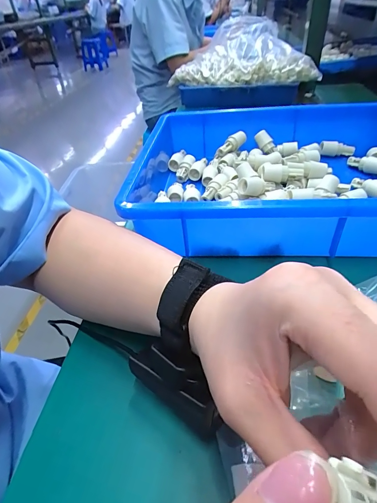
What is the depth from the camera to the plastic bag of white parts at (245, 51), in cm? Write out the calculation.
Edge pixels: (168, 81), (321, 73)
Physical size across the view: about 42.8 cm
Size in pixels = sqrt((321 - 168)^2 + (81 - 73)^2) = 153 px
Focal length: about 310 px
Distance from the camera = focal length * physical size / size in pixels = 310 * 42.8 / 153 = 86.7 cm
